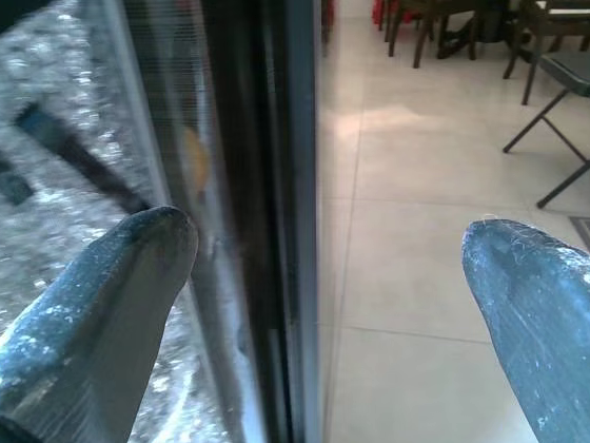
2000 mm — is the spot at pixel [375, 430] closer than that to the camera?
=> Yes.
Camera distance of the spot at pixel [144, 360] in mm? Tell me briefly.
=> Roughly 77 mm from the viewpoint.
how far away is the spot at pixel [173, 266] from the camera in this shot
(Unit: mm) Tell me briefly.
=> 92 mm, roughly.
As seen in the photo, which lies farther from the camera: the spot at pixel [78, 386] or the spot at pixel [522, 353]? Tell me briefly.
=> My answer is the spot at pixel [522, 353].
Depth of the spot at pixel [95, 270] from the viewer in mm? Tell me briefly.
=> I'd estimate 67 mm.
